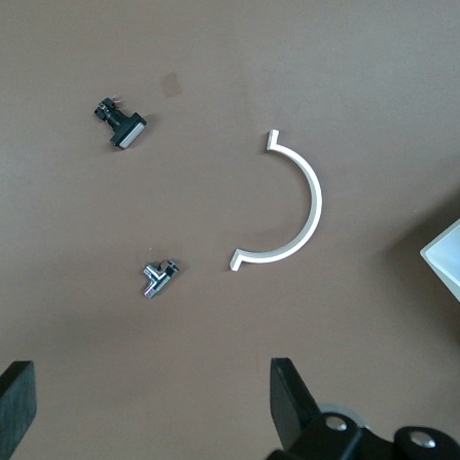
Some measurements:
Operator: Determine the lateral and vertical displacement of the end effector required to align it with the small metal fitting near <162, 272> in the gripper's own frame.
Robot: 15 millimeters to the left / 47 millimeters down
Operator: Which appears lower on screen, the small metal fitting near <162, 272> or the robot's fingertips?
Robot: the robot's fingertips
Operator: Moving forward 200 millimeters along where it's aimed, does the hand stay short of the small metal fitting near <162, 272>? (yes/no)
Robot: yes
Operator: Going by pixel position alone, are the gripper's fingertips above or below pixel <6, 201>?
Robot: below
